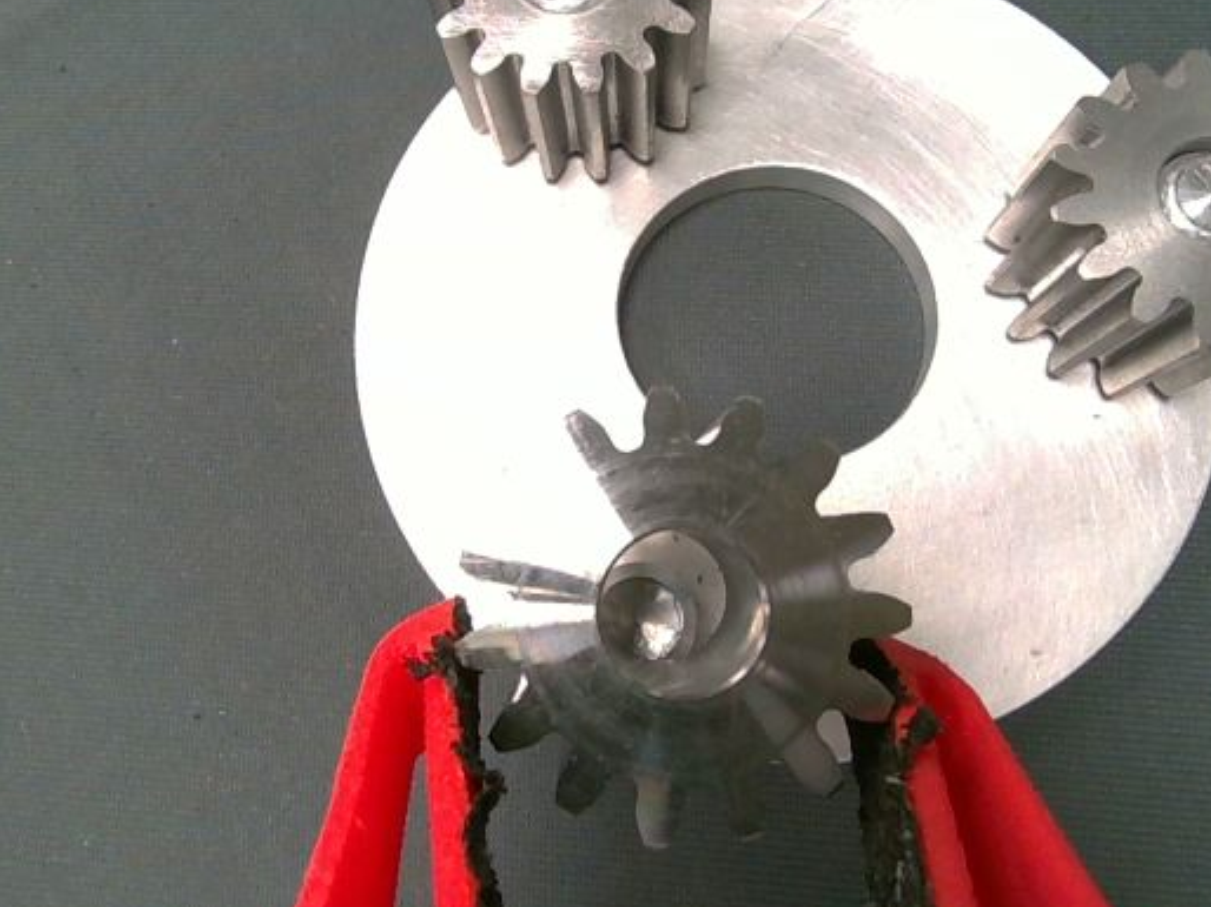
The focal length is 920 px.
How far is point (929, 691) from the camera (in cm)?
8.4
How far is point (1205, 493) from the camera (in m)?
0.137
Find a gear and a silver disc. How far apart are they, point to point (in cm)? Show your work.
Gear: pixel (1153, 236), depth ~ 11.7 cm
Silver disc: pixel (879, 85), depth ~ 15.4 cm
Offset in the image plane ~ 4.0 cm
Depth offset = 15.4 - 11.7 = 3.7 cm
Distance = sqrt(offset in the image plane**2 + depth offset**2) = sqrt(4.0**2 + 3.7**2) = 5.4 cm
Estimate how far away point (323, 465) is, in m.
0.151
